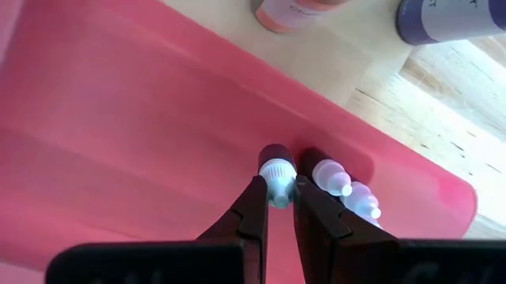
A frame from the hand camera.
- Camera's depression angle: 72°
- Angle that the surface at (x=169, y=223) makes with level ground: 0°
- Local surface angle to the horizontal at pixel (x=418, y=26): 87°
